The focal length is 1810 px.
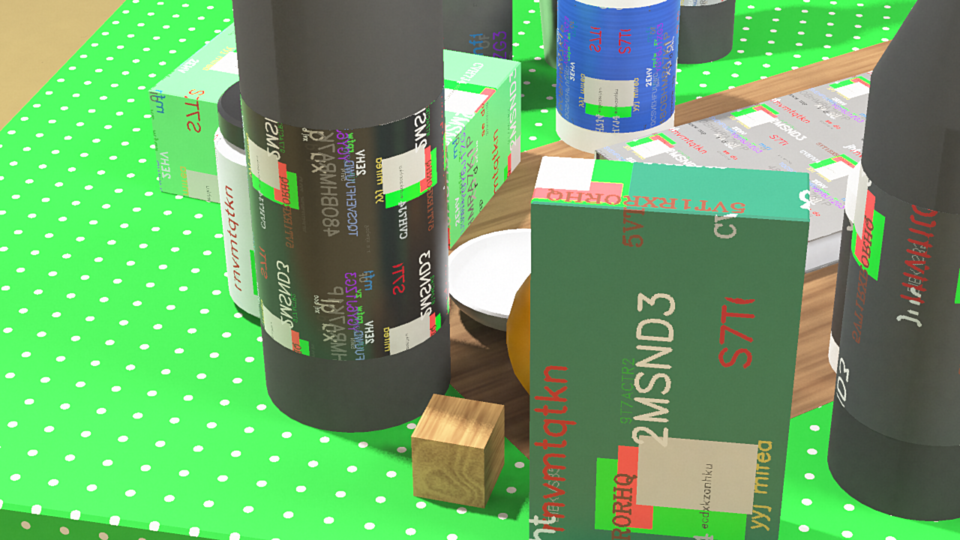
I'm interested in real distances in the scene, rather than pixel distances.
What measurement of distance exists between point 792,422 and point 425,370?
16.9 centimetres

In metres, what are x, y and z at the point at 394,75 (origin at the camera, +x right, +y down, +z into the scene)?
(-0.035, -0.079, 0.738)

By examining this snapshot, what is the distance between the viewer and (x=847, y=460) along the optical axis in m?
0.778

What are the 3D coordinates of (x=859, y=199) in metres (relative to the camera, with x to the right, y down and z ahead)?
(0.153, -0.028, 0.727)

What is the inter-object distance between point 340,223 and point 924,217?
24.0 cm

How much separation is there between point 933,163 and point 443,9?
0.430 m

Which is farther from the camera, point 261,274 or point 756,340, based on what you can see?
point 261,274

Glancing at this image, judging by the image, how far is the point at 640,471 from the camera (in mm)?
723

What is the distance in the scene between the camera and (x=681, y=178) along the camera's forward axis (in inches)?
26.74

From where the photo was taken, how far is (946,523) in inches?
30.20

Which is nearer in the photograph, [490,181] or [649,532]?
[649,532]

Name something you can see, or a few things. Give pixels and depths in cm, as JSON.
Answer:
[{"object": "block", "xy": [458, 451], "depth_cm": 76.6}]

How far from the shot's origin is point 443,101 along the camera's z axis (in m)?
0.779

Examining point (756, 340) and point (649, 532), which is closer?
point (756, 340)

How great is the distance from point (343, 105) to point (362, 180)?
0.036 meters

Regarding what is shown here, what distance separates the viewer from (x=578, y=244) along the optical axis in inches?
26.45

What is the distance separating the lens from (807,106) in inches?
41.54

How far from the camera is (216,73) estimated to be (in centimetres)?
99.9
